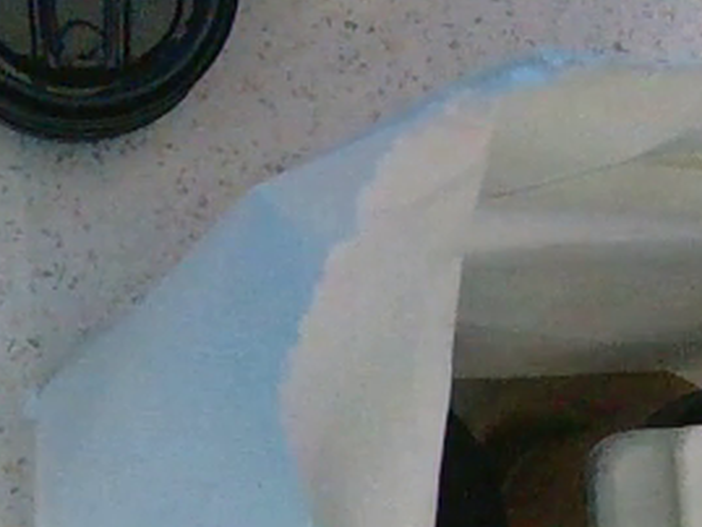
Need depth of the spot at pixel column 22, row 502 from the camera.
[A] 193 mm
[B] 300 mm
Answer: B
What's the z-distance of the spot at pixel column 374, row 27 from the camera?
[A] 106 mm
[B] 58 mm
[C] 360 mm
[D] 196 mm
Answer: C
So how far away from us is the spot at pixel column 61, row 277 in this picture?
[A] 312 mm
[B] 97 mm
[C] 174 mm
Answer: A
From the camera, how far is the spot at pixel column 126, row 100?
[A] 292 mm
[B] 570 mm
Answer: A
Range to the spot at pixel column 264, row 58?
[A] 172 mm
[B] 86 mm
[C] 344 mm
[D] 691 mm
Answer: C
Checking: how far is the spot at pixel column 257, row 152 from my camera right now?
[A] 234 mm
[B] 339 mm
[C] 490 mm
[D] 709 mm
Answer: B
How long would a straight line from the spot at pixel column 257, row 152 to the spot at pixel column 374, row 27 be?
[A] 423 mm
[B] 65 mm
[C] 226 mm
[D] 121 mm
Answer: B
